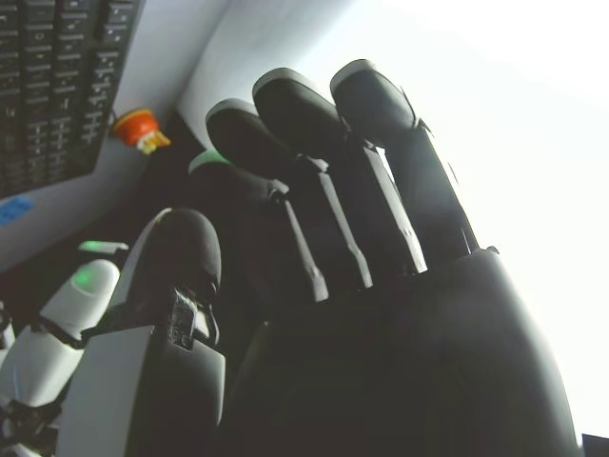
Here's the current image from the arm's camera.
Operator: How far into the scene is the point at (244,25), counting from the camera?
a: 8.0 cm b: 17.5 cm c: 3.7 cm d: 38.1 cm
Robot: d
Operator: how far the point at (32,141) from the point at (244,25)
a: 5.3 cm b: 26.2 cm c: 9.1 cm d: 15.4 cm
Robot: b
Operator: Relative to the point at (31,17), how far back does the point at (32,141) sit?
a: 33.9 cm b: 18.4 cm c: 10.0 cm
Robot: c
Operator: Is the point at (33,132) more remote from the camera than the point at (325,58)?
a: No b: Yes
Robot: a
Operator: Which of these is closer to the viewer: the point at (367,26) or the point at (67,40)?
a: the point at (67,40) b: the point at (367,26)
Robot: a
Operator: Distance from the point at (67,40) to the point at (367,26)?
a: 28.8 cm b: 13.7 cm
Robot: a
